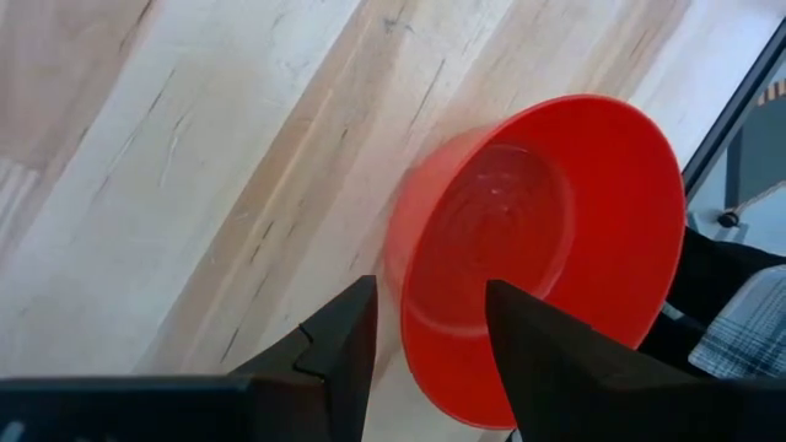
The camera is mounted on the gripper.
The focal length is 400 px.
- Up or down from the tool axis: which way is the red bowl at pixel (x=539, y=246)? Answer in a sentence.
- Move the gripper down.
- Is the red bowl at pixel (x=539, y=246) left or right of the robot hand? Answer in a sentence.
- I'd say right.
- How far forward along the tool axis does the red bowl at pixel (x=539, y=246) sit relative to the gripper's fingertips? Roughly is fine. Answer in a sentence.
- I'd say 0.09 m.
